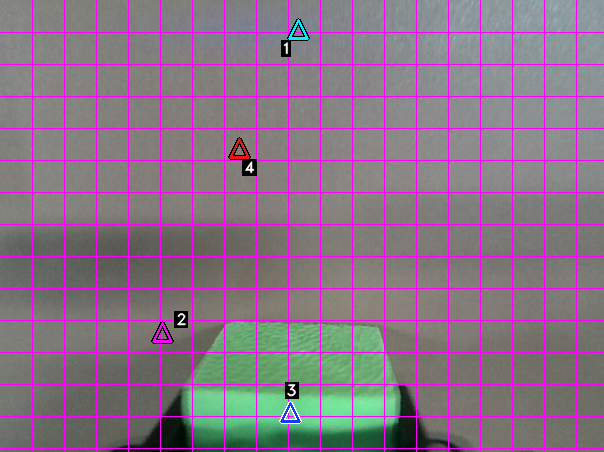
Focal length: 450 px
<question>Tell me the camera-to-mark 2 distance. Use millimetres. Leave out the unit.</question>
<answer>183</answer>
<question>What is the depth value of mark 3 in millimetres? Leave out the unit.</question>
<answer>125</answer>
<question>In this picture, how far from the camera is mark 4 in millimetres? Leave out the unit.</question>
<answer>165</answer>
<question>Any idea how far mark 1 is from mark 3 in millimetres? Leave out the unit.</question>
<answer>124</answer>
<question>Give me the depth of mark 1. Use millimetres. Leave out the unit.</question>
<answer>156</answer>
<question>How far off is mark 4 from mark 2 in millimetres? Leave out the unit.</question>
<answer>81</answer>
